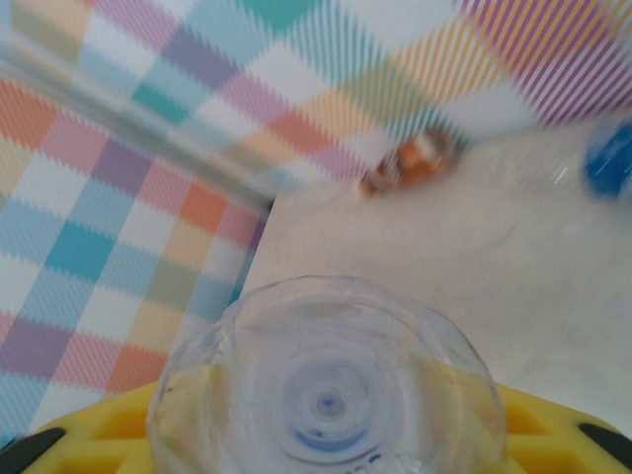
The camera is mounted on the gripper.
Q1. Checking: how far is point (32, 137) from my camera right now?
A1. Approximately 64.7 cm.

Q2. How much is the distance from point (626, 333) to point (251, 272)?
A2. Approximately 62.0 cm.

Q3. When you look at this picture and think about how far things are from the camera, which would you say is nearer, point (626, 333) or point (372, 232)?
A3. Point (626, 333).

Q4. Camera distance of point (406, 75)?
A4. Approximately 42.5 cm.

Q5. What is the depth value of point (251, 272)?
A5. Approximately 79.7 cm.

